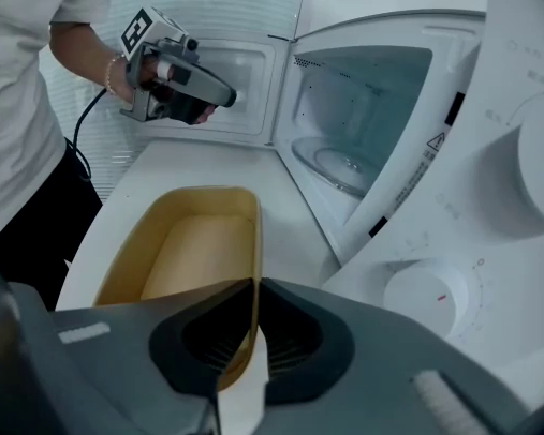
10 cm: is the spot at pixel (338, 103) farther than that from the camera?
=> yes
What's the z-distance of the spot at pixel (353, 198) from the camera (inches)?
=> about 8.8 in
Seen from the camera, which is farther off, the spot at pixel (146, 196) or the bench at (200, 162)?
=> the bench at (200, 162)
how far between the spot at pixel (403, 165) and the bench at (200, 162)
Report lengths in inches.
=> about 12.7 in
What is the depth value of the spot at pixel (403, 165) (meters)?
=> about 0.099 m
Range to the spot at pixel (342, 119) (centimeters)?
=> about 35.5 cm
